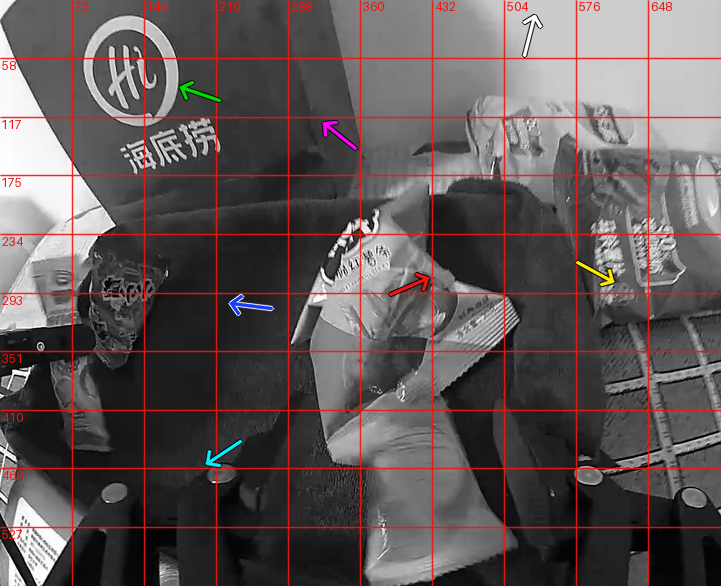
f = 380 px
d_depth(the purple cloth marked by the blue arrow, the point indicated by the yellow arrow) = 81 mm.
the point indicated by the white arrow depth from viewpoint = 233 mm.
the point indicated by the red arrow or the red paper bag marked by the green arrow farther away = The red paper bag marked by the green arrow.
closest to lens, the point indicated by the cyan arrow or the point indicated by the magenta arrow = The point indicated by the cyan arrow.
